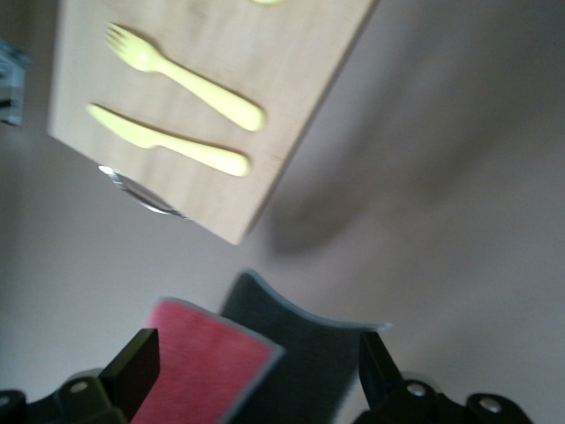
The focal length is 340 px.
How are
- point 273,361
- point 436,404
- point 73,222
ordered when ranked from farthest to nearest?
1. point 73,222
2. point 273,361
3. point 436,404

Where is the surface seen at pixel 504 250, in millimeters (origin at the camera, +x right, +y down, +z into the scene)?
(201, 34, 310)

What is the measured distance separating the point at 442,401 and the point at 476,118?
238mm

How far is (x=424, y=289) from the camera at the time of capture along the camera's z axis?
1.147 feet

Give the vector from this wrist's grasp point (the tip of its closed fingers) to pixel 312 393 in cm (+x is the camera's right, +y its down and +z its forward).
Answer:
(2.7, 4.5, 3.4)

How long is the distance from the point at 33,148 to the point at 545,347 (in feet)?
1.985

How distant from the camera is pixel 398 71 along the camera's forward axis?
0.884 ft

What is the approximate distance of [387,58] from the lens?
267mm

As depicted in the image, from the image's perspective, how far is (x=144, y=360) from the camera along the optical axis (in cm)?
13.5

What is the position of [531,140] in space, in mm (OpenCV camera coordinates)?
(194, -58, 266)

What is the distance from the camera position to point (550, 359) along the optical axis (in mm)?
348

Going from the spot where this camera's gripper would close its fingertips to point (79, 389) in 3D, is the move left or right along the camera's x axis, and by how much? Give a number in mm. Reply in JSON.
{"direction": "left", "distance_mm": 51}

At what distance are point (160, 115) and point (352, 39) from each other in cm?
18.7

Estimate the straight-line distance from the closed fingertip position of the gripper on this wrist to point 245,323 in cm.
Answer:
7.3

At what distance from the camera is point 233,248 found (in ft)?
1.280

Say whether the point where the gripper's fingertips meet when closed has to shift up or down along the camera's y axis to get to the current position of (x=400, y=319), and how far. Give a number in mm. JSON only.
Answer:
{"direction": "down", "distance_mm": 56}

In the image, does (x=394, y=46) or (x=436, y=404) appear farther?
(x=394, y=46)

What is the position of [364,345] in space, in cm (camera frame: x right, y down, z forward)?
(3.2, 5.4, 13.8)

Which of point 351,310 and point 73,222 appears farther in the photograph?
point 73,222

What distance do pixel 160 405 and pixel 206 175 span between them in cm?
21.1

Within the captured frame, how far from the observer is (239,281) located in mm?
267

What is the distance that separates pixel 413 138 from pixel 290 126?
106 millimetres

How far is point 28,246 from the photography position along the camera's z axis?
1.595 ft

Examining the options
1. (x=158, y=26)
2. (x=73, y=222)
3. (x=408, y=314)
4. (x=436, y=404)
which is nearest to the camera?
(x=436, y=404)

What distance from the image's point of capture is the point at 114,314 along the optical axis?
1.655ft

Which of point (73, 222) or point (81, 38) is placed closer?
point (81, 38)

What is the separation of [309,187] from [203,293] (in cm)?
20.7
